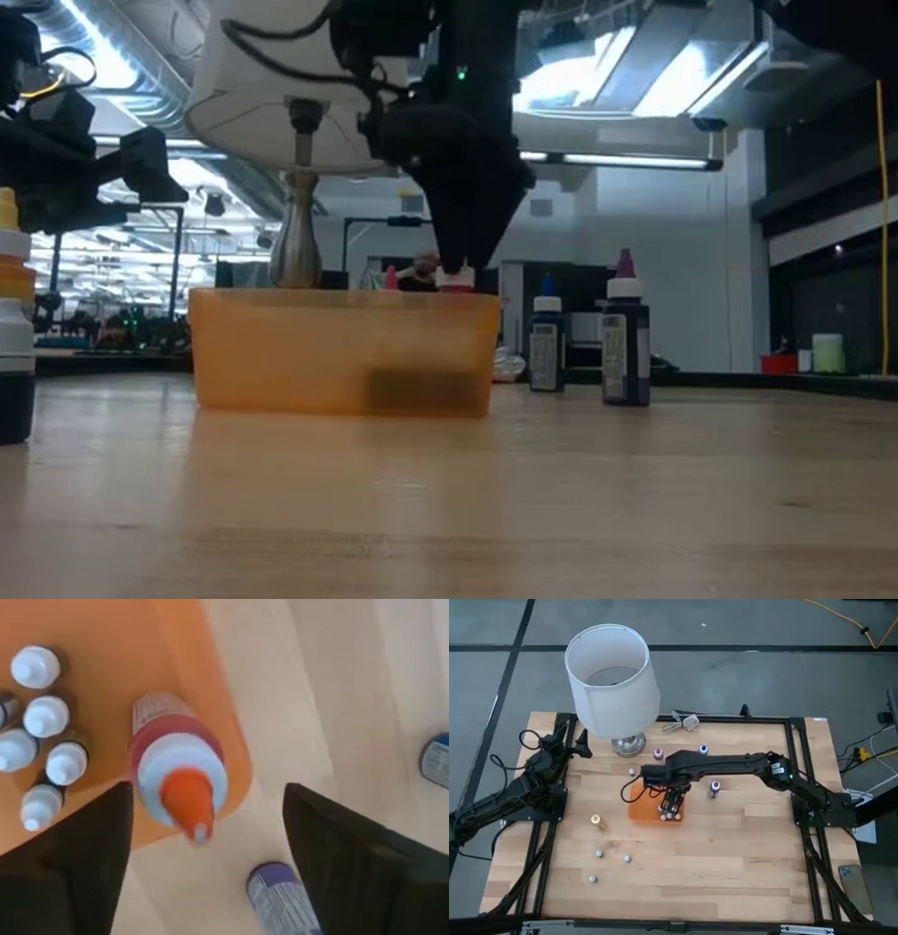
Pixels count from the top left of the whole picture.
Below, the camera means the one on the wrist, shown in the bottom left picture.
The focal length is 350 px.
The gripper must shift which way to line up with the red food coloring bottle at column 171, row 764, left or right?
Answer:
Left
